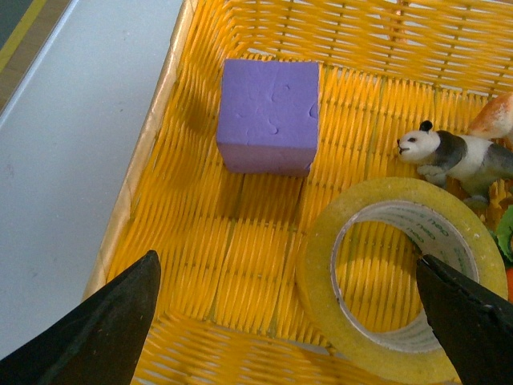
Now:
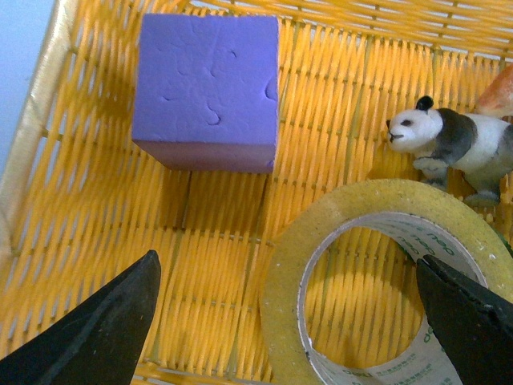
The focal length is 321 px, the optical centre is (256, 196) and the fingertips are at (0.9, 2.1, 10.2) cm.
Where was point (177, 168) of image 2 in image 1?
[236, 170]
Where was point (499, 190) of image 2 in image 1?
[489, 195]
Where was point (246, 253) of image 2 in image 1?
[285, 239]
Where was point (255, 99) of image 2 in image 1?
[302, 117]
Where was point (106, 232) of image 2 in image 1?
[179, 217]
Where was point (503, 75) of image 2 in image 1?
[487, 107]
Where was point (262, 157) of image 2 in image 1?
[304, 160]
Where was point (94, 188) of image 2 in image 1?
[177, 182]
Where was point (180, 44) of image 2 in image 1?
[251, 79]
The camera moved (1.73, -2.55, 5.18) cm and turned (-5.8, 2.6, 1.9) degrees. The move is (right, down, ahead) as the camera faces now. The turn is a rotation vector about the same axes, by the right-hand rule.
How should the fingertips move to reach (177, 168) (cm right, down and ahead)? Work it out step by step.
Same point in image 1: (236, 170)
Lens distortion: small
Without the rotation = (236, 170) rotated by (5.8, -2.6, -1.9) degrees = (220, 138)
Shift in x = 220 − 177 = 43 px
Pixels from centre = 220 − 256 = -36 px
Depth = (focal length × move right − pixels from centre × move ahead) ÷ shift = (321 × 1.73 − (-36) × 5.18) ÷ 43 = (555.33 − (-186.48)) ÷ 43 = 741.81 ÷ 43 = 17.3 cm
Right of the camera = (x − centre x) × depth ÷ focal length = (177 − 256) × 17.3 ÷ 321 = -4.3 cm
Down from the camera = (y − centre y) × depth ÷ focal length = (168 − 196) × 17.3 ÷ 321 = -1.5 cm
Offset = (right, down, depth) − fingertips = (-4.3, -1.5, 17.3) − (0.9, 2.1, 10.2) = (-5.2, -3.6, 7.1) cm
Between the fingers? no
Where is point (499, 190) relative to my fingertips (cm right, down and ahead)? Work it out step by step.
Same point in image 1: (489, 195)
Lens distortion: small
Without the rotation = (489, 195) rotated by (5.8, -2.6, -1.9) degrees = (468, 156)
Shift in y = 156 − 190 = -34 px
Pixels from centre = 156 − 196 = -40 px
Depth = (focal length × move down − pixels from centre × move ahead) ÷ shift = (321 × (-2.55) − (-40) × 5.18) ÷ (-34) = (-818.55 − (-207.2)) ÷ (-34) = -611.35 ÷ (-34) = 18.0 cm
Right of the camera ≈ 13.9 cm
Down from the camera ≈ -0.3 cm
Offset = (right, down, depth) − fingertips = (13.9, -0.3, 18.0) − (0.9, 2.1, 10.2) = (13.0, -2.4, 7.8) cm
Between the fingers? no
